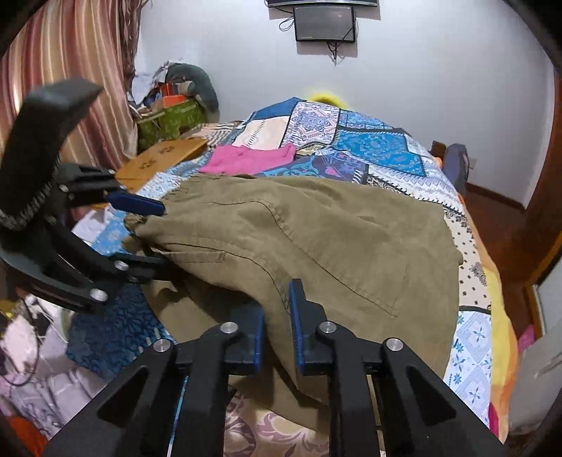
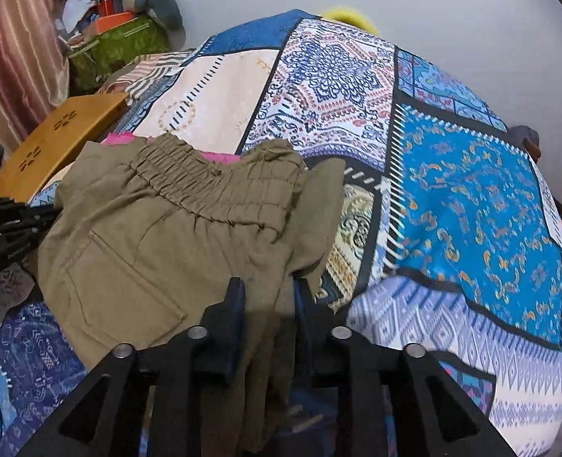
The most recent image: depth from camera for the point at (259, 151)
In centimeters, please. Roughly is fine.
18 cm

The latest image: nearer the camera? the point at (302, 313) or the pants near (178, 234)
The point at (302, 313)

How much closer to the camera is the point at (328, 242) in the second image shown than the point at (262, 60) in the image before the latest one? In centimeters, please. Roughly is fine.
107 cm

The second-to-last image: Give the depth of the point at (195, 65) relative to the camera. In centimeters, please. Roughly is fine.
133 cm

